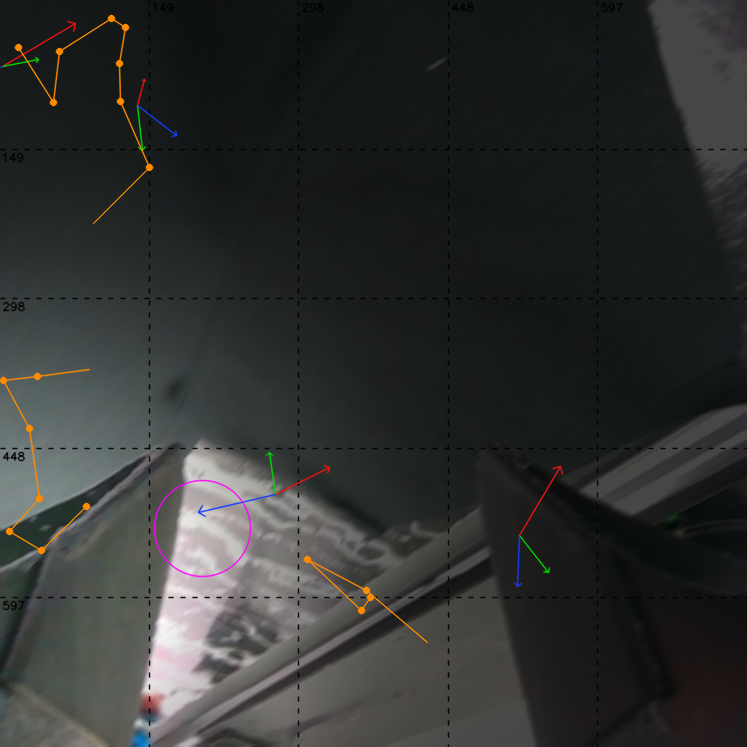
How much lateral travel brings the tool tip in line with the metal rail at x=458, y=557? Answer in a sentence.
The lateral move that lines the hand up with the metal rail at x=458, y=557 is 0.069 meters to the right.
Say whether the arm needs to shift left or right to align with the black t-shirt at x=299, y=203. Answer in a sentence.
To bring the tool in line with the black t-shirt at x=299, y=203, nudge it left.
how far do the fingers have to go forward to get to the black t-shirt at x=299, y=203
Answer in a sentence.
Projected onto the approach axis, the distance from the fingertips to the black t-shirt at x=299, y=203 comes to 0.096 meters.
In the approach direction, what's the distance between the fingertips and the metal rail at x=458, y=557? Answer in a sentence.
The forward offset of the metal rail at x=458, y=557 from the gripper's fingertips along the approach axis is 0.058 meters.
